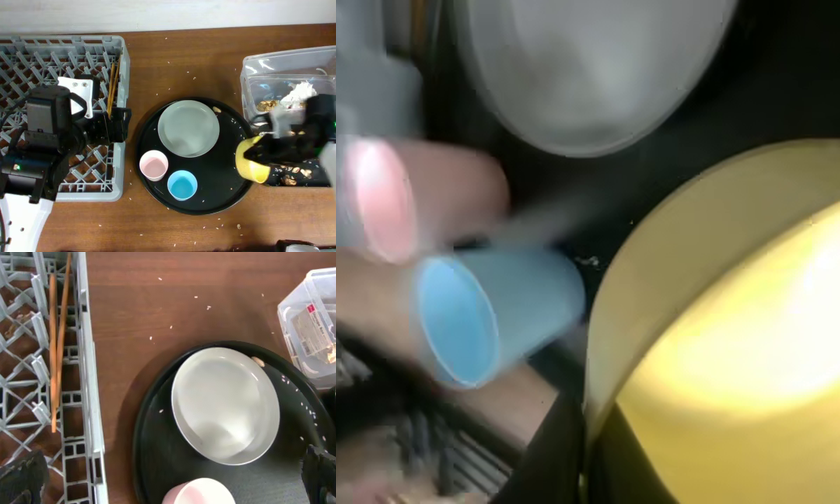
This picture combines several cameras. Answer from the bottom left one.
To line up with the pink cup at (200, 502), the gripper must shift right.
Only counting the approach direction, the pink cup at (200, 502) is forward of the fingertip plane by 12.0 cm.
